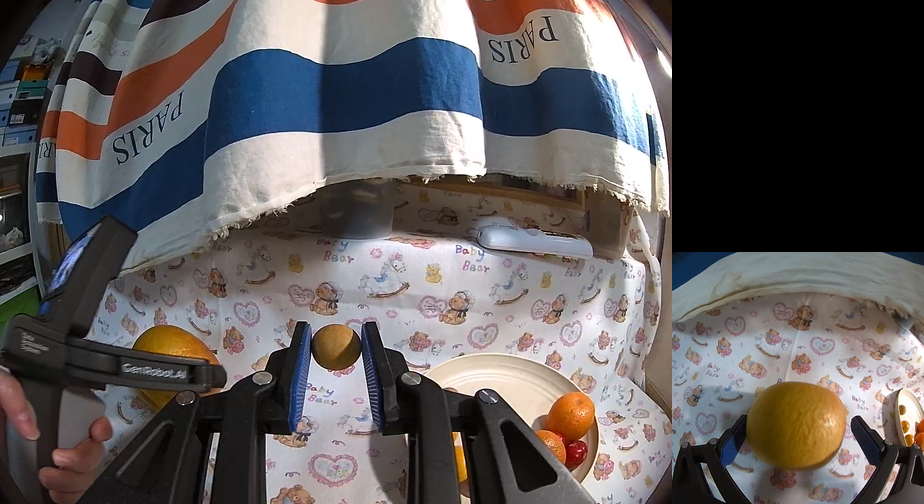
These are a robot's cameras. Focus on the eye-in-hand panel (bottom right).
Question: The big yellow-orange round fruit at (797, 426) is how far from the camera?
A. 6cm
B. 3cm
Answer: A.

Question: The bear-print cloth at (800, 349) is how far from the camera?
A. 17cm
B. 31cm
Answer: A.

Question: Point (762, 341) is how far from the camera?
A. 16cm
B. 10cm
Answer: A.

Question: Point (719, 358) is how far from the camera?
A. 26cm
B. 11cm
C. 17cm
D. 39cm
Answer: C.

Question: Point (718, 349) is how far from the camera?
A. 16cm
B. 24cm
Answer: A.

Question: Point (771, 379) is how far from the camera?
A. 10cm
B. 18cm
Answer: B.

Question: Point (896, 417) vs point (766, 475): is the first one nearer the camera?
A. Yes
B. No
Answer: B.

